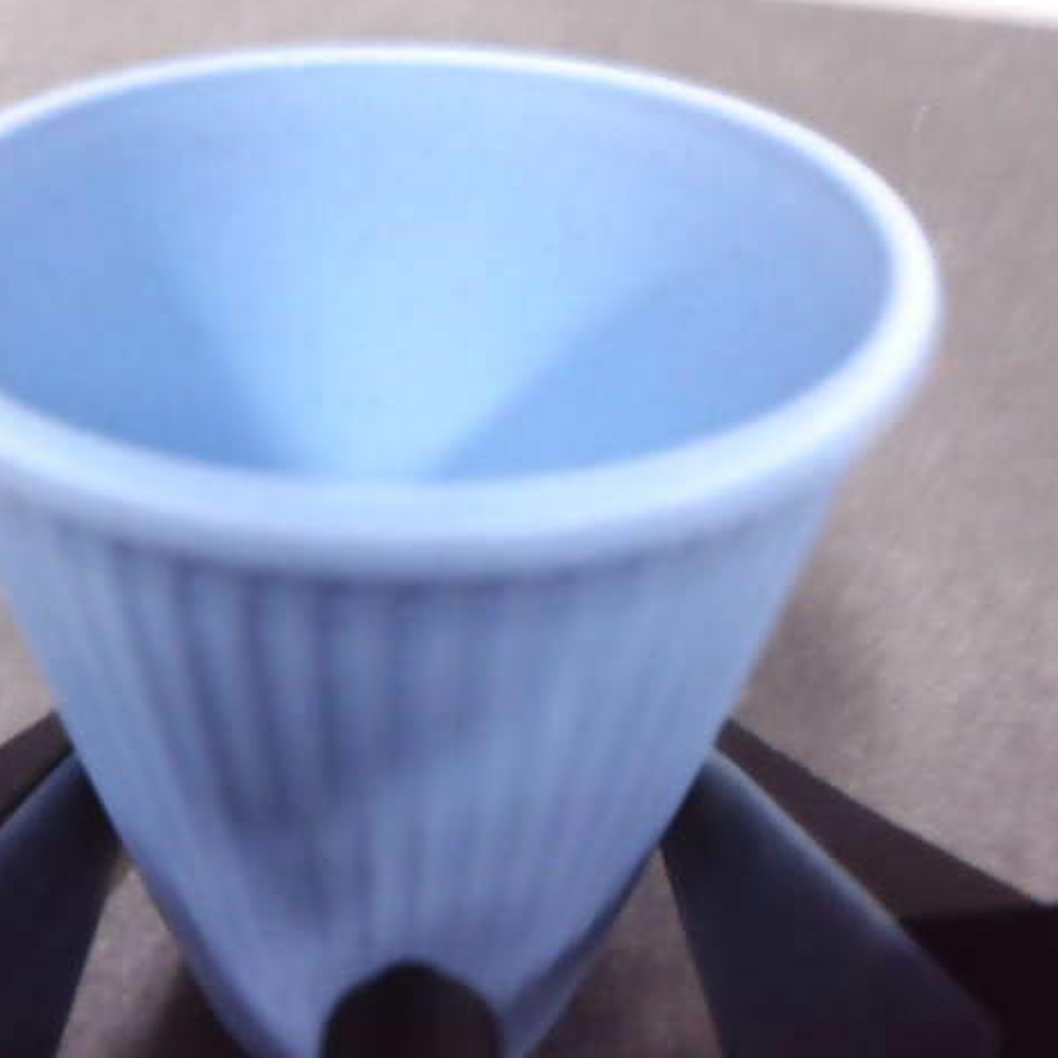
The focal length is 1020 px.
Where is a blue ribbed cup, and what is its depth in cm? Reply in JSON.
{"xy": [393, 409], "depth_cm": 12.6}
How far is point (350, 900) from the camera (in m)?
0.081
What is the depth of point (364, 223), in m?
0.116
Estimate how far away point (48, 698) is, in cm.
17.6
